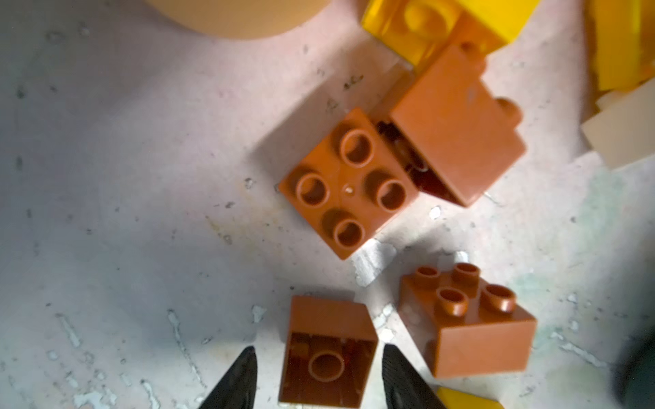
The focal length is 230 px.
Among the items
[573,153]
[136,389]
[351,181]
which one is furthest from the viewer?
[136,389]

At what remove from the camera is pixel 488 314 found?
2.94 inches

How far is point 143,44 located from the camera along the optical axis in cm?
7.2

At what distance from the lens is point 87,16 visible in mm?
69

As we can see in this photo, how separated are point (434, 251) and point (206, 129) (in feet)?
0.323

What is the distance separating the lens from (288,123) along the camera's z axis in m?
0.080

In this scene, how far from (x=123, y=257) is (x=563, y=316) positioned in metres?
0.198

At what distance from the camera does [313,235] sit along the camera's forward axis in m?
0.092

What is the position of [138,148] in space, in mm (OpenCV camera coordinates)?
(-63, -24, 80)

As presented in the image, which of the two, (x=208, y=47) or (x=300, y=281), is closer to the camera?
(x=208, y=47)

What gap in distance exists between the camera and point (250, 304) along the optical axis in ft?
0.325

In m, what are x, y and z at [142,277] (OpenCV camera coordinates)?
(-0.072, 0.021, 0.093)

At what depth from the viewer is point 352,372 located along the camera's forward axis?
0.302 feet

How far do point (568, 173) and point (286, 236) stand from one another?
0.114 metres

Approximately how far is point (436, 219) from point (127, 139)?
117mm

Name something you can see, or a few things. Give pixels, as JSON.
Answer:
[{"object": "brown lego", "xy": [329, 350]}]

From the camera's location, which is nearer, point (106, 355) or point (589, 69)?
point (589, 69)

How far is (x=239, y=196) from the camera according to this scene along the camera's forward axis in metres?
0.086
